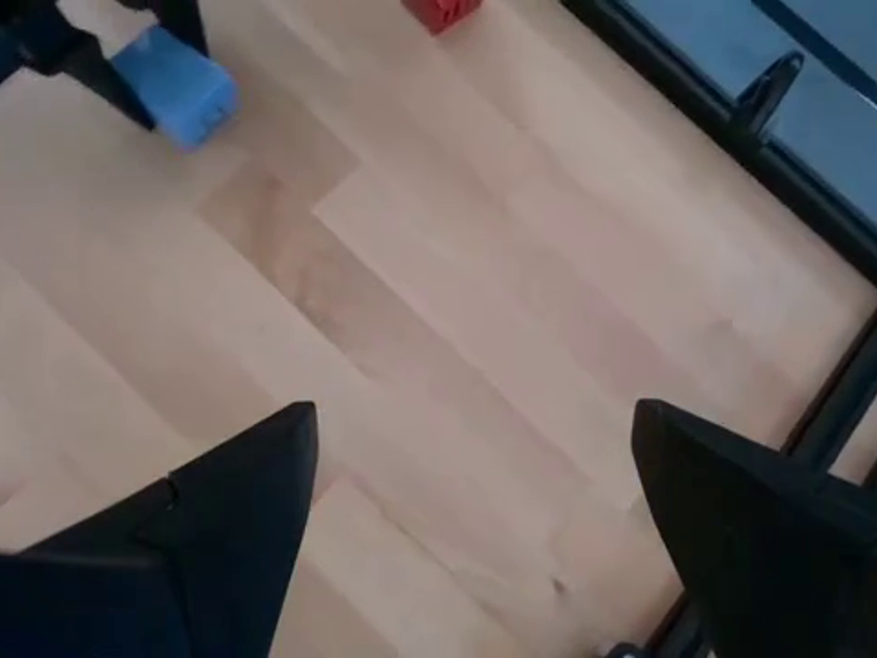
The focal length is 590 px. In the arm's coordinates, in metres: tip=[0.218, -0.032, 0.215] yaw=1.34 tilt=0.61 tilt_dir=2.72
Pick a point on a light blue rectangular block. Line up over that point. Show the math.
Light blue rectangular block: pixel (187, 92)
Where the gripper would land: (393, 454)
Gap right in the image ≈ -0.122 m
Gap up in the image ≈ 0.199 m
Image right, in the arm's axes = (cos(yaw), sin(yaw)) = (cos(1.34), sin(1.34)) = (0.229, 0.973)
Image up, in the arm's axes = (-sin(yaw), cos(yaw)) = (-0.973, 0.229)
Move = gap right * image right + gap up * image up = -0.122 * (0.229, 0.973) + 0.199 * (-0.973, 0.229) = (-0.222, -0.073) m
New position = tip + move = (0.218, -0.032) + (-0.222, -0.073) = (-0.004, -0.105) m
Length of the move = sqrt((-0.222)^2 + (-0.073)^2) = 0.234 m
Lined up to begin with (within 0.02 m)? 0.234 >= 0.02, so no
